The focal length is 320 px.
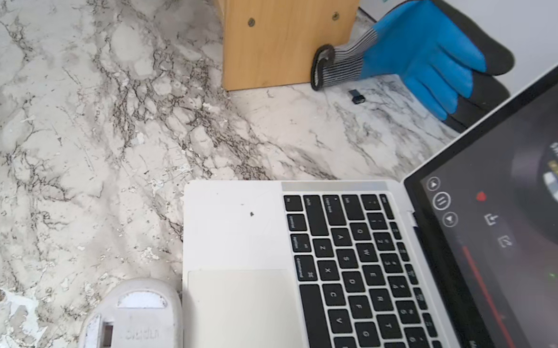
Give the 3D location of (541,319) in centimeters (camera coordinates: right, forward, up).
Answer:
(16.1, 23.6, -8.8)

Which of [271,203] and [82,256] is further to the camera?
[271,203]

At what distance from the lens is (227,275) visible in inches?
9.89

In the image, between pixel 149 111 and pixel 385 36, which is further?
pixel 385 36

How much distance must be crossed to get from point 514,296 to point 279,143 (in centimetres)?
22.0

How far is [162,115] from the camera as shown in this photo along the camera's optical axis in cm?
34.3

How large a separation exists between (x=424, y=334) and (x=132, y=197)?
0.858 feet

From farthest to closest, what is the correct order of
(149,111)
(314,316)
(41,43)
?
(41,43)
(149,111)
(314,316)

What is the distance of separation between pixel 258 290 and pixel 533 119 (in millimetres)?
226

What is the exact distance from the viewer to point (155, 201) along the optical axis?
0.916 ft

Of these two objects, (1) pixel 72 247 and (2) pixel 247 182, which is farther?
(2) pixel 247 182

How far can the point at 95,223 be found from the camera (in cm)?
25.4

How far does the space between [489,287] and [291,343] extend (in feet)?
0.49

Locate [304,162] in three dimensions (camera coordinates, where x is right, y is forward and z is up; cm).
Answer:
(2.3, 34.8, 1.0)

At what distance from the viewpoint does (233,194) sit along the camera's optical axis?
11.74 inches

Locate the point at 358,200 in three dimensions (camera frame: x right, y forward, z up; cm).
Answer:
(7.1, 32.5, -2.5)

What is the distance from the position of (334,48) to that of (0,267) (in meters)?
0.39

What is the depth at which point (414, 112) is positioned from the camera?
42.9 cm

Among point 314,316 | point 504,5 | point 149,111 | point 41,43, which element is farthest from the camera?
point 504,5

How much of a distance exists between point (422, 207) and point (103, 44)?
0.41 meters

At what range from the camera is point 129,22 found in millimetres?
428

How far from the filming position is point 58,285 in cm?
21.7

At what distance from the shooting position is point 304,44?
393 millimetres
